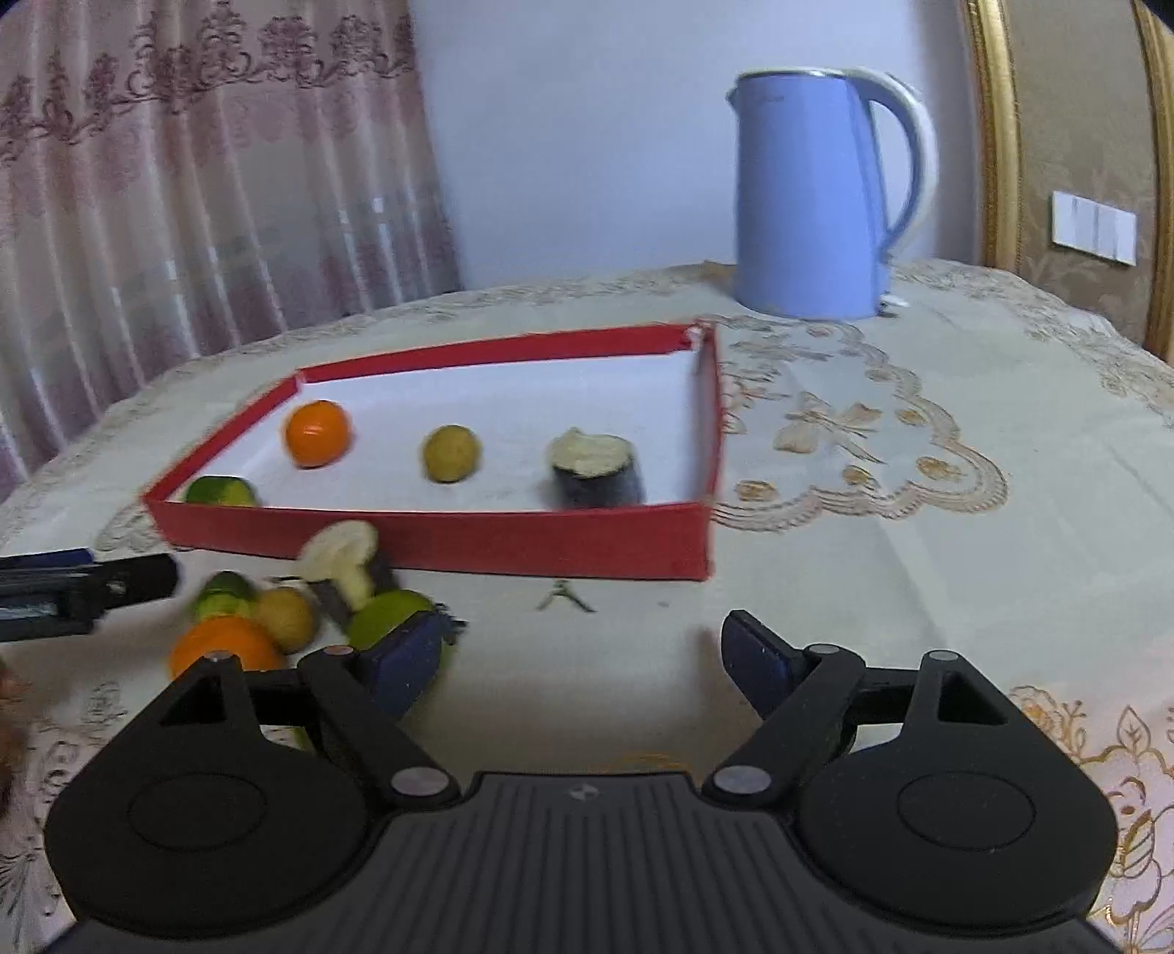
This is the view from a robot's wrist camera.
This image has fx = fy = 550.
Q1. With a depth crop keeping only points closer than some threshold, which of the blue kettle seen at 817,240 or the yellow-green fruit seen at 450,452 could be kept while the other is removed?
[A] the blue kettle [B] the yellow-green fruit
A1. [B] the yellow-green fruit

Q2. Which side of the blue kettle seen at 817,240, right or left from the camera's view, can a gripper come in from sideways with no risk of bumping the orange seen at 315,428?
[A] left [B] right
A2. [B] right

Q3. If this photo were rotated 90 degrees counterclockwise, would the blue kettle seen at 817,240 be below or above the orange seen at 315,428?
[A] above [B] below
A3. [A] above

